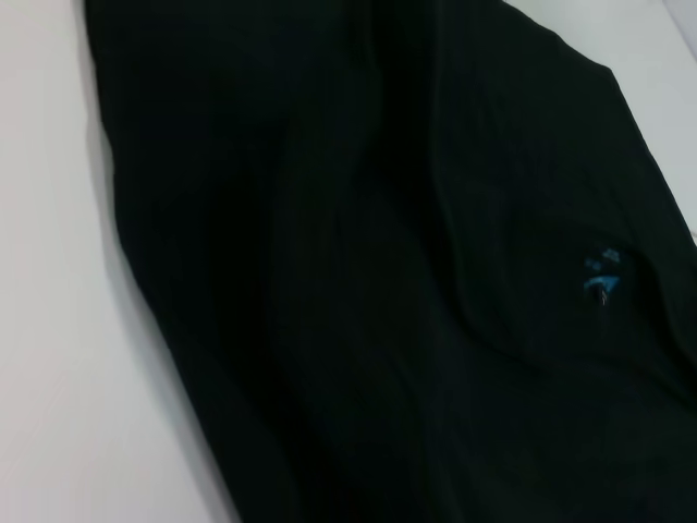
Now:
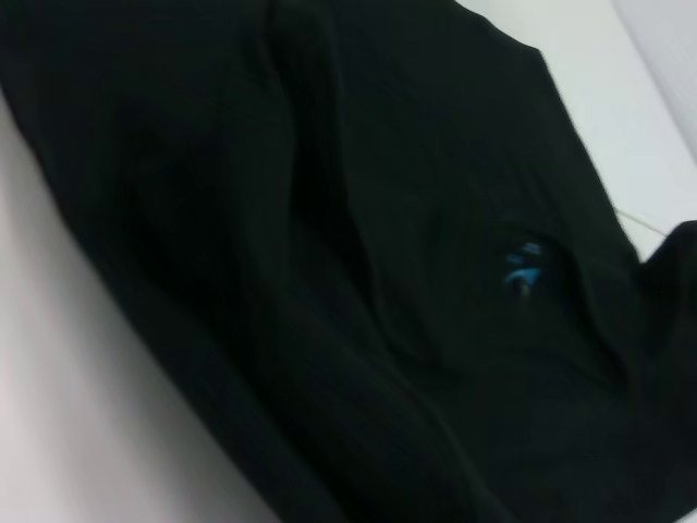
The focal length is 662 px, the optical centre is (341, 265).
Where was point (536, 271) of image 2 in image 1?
[614, 280]
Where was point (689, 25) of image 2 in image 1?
out of view
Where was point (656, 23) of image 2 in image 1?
out of view
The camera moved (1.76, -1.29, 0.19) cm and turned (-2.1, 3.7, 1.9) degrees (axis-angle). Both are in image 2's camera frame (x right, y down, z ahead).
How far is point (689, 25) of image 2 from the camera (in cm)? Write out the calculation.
Match in image 1: out of view, so can't triangulate
Estimated depth ≈ 93.5 cm
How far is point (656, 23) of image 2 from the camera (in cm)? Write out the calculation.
Match in image 1: out of view, so can't triangulate
Estimated depth ≈ 97.2 cm
